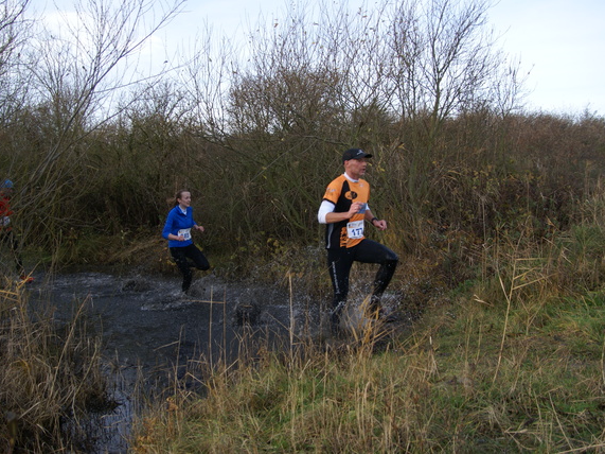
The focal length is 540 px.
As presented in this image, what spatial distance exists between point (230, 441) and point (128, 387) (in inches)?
75.3

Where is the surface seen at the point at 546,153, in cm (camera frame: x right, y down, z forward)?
(538, -163, 1209)

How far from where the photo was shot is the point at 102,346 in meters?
5.71

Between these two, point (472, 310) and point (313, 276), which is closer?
point (472, 310)

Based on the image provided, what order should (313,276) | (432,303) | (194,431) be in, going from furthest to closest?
(313,276), (432,303), (194,431)

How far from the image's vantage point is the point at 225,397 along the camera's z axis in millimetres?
3660

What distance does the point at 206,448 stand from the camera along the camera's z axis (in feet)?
10.3

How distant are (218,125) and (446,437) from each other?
26.4 ft

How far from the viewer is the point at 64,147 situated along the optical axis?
4974 millimetres

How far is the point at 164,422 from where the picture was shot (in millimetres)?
3549

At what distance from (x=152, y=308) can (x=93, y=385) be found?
3.49 m

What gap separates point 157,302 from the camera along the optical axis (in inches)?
319

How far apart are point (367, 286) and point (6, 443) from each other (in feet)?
15.7

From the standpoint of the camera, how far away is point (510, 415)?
119 inches

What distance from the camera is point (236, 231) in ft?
34.6

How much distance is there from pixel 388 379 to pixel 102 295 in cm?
653

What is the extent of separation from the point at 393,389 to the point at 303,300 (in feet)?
15.2

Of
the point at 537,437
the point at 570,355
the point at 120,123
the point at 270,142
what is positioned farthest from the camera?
the point at 120,123

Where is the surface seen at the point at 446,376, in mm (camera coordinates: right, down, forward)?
(938, 970, 3554)

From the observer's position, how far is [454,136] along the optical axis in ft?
30.2

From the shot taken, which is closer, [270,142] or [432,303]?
[432,303]

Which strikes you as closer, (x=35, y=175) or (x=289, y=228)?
(x=35, y=175)

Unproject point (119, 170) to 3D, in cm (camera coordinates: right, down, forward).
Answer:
(-438, -135, 1283)
